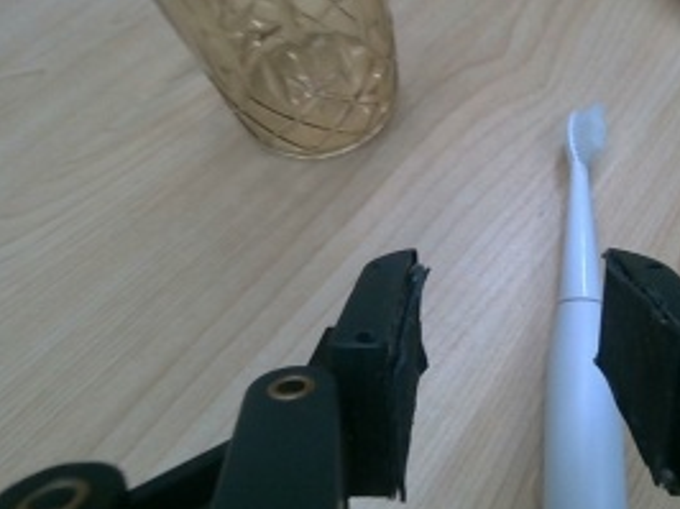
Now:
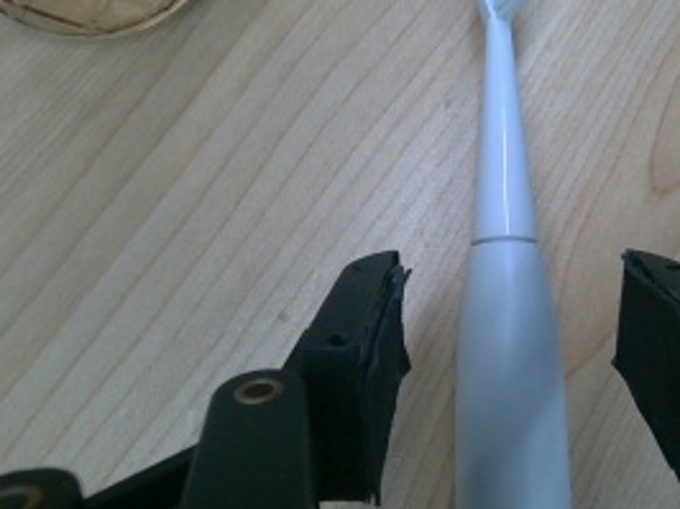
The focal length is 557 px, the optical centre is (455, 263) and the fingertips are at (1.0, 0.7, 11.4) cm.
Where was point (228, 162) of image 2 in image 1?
[390, 242]
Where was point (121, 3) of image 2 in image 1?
[337, 137]
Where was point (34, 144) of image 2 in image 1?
[262, 220]
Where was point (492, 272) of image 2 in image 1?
[570, 324]
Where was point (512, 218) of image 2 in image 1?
[587, 284]
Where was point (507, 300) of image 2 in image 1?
[583, 340]
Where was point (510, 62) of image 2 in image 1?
[586, 187]
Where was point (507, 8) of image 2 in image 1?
[585, 155]
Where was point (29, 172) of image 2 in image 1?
[256, 238]
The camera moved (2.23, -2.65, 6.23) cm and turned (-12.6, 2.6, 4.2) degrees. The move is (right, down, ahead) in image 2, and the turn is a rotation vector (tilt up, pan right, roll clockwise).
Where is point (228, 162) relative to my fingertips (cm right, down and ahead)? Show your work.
Match in image 1: (390, 242)
Lens distortion: small
Corrected for the turn = (390, 242) rotated by (12.6, -2.6, -4.2) degrees = (356, 122)
Parallax in x = 356 − 228 = 128 px
Pixels from centre = 356 − 455 = -99 px
Depth = (focal length × move right − pixels from centre × move ahead) ÷ parallax = (557 × 2.23 − (-99) × 6.23) ÷ 128 = (1242.11 − (-616.77)) ÷ 128 = 1858.88 ÷ 128 = 14.5 cm
Right of the camera = (x − centre x) × depth ÷ focal length = (228 − 455) × 14.5 ÷ 557 = -5.9 cm
Down from the camera = (y − centre y) × depth ÷ focal length = (162 − 263) × 14.5 ÷ 557 = -2.6 cm
Offset = (right, down, depth) − fingertips = (-5.9, -2.6, 14.5) − (1.0, 0.7, 11.4) = (-6.9, -3.3, 3.1) cm
Would the fingertips close on that exact spot? no
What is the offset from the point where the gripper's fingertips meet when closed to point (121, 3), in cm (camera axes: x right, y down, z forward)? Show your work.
Match in image 1: (337, 137)
Lens distortion: small
Corrected for the turn = (337, 137) rotated by (12.6, -2.6, -4.2) degrees = (285, 8)
Parallax in x = 285 − 121 = 164 px
Pixels from centre = 285 − 455 = -170 px
Depth = (focal length × move right − pixels from centre × move ahead) ÷ parallax = (557 × 2.23 − (-170) × 6.23) ÷ 164 = (1242.11 − (-1059.1)) ÷ 164 = 2301.21 ÷ 164 = 14.0 cm
Right of the camera = (x − centre x) × depth ÷ focal length = (121 − 455) × 14.0 ÷ 557 = -8.4 cm
Down from the camera = (y − centre y) × depth ÷ focal length = (3 − 263) × 14.0 ÷ 557 = -6.5 cm
Offset = (right, down, depth) − fingertips = (-8.4, -6.5, 14.0) − (1.0, 0.7, 11.4) = (-9.4, -7.2, 2.6) cm
Would the fingertips close on that exact spot? no
